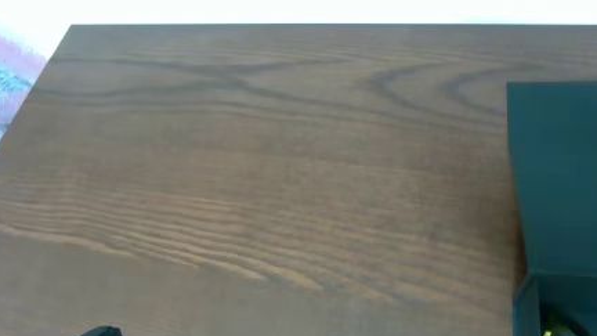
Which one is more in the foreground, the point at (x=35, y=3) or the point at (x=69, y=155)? point at (x=69, y=155)
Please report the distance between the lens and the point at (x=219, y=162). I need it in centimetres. 54.1
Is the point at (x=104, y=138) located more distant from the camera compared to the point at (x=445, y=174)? Yes.
